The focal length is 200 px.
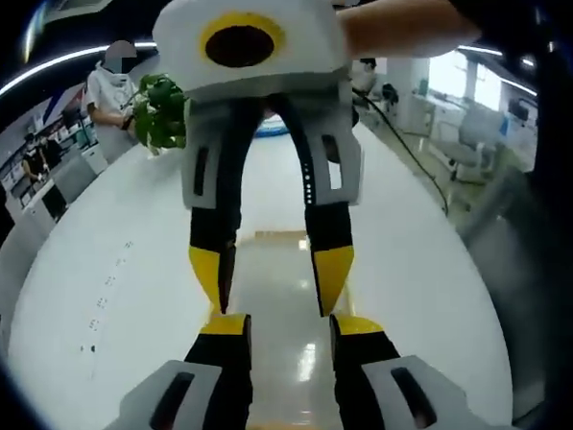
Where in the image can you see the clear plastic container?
(288,305)

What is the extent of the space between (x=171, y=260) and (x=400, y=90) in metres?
4.07

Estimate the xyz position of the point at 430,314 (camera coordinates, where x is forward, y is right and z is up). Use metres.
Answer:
(0.178, 0.174, -0.119)

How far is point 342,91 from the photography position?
8.9cm

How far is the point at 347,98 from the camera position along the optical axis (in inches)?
3.55

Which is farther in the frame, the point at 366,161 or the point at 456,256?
the point at 366,161

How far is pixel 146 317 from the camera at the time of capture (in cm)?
19.6

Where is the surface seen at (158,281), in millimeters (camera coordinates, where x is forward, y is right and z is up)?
(240, -185, -95)

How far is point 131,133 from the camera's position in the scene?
88.6 centimetres

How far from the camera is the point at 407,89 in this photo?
2.62 meters

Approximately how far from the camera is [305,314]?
205 mm

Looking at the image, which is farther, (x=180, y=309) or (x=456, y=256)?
(x=456, y=256)

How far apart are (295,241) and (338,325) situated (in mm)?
201

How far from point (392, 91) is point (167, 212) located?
3880mm

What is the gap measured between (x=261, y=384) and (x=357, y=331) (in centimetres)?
14.0

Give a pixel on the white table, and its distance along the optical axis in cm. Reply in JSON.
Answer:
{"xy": [120, 278], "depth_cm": 24.0}

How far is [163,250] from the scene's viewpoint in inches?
11.28

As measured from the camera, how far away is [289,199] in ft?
1.20

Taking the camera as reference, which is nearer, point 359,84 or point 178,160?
point 178,160
